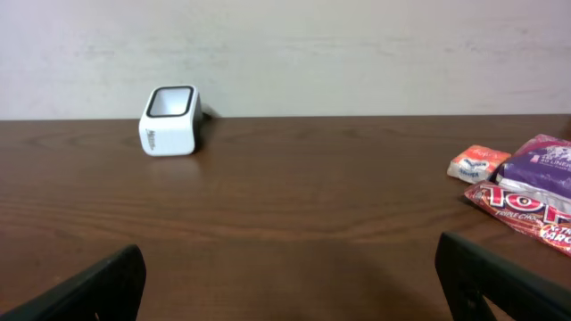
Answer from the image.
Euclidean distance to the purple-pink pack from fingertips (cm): 37.1
